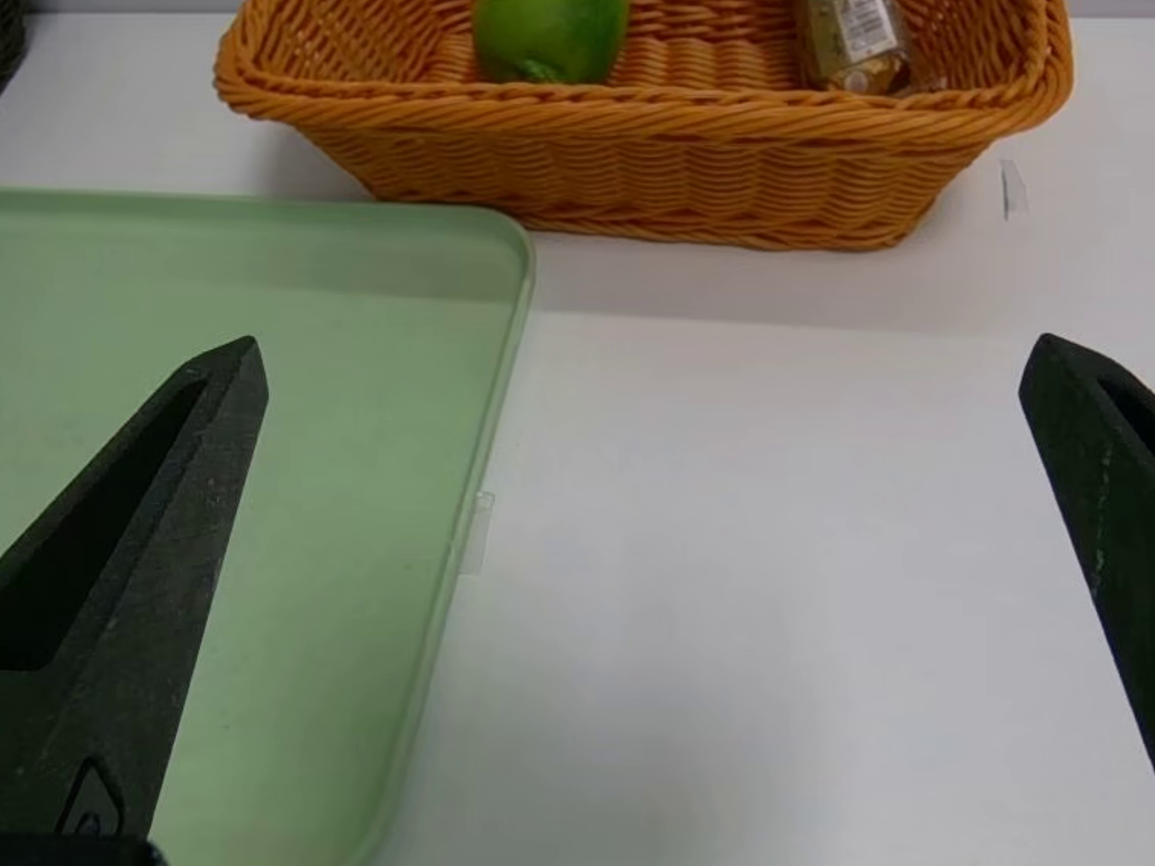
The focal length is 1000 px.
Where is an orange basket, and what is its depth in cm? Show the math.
Position in the image: (700, 150)
Edges: (220, 51), (1070, 51)
Apparent size = 1070 - 220 = 850 px
Actual size ~ 29.3 cm
Distance = focal length * actual size / apparent size = 1000 * 29.3 / 850 = 34.5 cm
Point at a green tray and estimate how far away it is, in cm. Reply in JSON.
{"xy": [95, 284], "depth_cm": 42.4}
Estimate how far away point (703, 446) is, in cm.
34.4
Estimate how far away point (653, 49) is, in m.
0.470
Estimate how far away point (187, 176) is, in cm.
47.0
